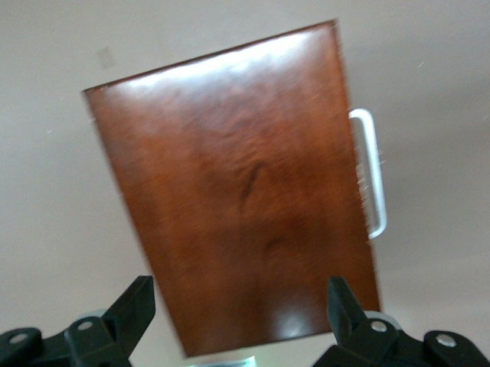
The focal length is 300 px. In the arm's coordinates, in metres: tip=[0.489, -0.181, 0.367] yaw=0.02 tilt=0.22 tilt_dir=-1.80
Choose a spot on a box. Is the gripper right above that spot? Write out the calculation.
Box: at (237, 191)
Spot straight below the gripper: (245, 198)
Offset right in the picture ≈ -0.009 m
Offset up in the picture ≈ 0.008 m
Picture right, in the arm's axes = (cos(yaw), sin(yaw)) = (cos(0.02), sin(0.02)) = (1.000, 0.020)
Picture up, in the arm's axes = (-sin(yaw), cos(yaw)) = (-0.020, 1.000)
Move = offset right * picture right + offset up * picture up = -0.009 * (1.000, 0.020) + 0.008 * (-0.020, 1.000) = (-0.009, 0.008) m
Target = tip + move = (0.489, -0.181) + (-0.009, 0.008) = (0.480, -0.173) m
Length of the move = sqrt((-0.009)^2 + 0.008^2) = 0.012 m
Lined up (within 0.02 m)? 0.012 < 0.02, so yes
